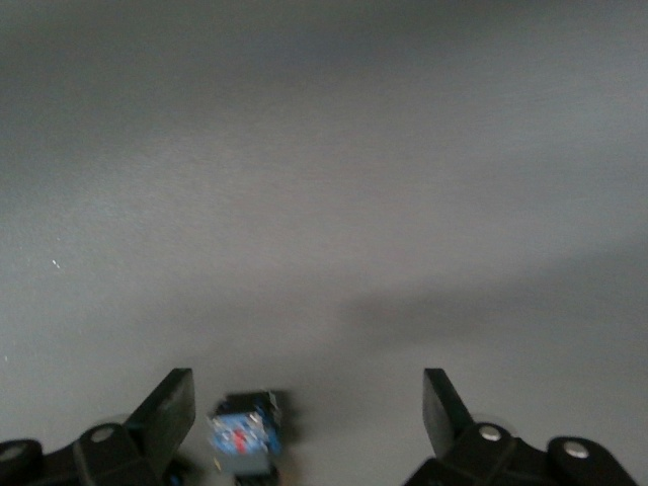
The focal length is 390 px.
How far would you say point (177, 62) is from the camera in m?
0.236

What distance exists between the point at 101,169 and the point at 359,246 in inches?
6.87

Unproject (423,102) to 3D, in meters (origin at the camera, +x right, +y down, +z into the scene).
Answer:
(0.055, -0.081, 0.222)

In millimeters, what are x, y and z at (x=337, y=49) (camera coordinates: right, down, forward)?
(6, -112, 224)

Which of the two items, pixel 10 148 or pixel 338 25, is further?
pixel 10 148

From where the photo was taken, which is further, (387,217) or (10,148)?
(10,148)

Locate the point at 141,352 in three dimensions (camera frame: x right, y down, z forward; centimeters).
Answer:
(-12.9, 7.5, 27.0)

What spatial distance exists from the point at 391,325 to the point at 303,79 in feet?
0.517

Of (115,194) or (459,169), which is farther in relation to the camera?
(115,194)

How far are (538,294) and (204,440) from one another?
0.796 ft

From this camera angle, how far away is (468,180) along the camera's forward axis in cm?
22.6

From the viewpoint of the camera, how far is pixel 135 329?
0.268m

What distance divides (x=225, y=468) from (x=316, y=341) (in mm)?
96

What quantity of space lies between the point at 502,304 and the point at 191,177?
206mm

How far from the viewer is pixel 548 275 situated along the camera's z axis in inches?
8.98

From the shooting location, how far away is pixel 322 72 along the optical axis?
22.7cm

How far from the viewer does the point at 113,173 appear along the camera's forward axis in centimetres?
25.2

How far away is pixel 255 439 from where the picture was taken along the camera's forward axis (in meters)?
0.237

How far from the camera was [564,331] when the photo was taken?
0.232 metres

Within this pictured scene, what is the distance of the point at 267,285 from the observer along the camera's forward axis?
0.251 metres

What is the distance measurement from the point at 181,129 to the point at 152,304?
11.7 cm
